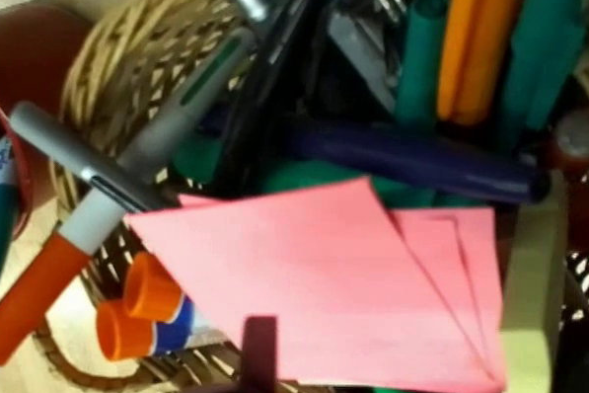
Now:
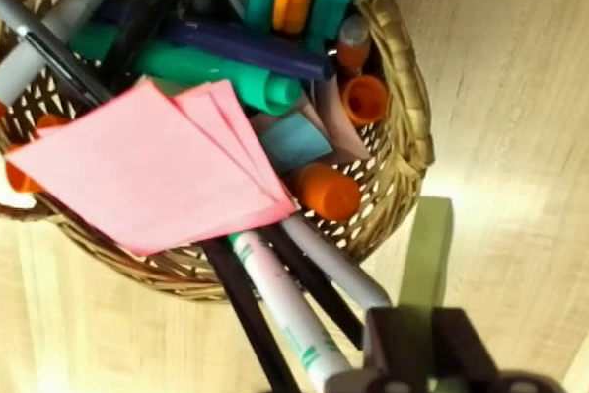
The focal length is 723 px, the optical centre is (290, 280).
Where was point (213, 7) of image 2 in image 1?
[348, 103]
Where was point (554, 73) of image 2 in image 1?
out of view
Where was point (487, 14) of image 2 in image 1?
out of view
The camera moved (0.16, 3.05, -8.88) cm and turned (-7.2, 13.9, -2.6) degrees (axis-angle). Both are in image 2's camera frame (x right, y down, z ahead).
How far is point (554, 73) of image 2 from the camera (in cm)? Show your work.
Same point in image 1: out of view, so can't triangulate
Estimated depth: about 35.9 cm
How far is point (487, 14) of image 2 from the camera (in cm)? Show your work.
Same point in image 1: out of view, so can't triangulate
Estimated depth: about 34.9 cm
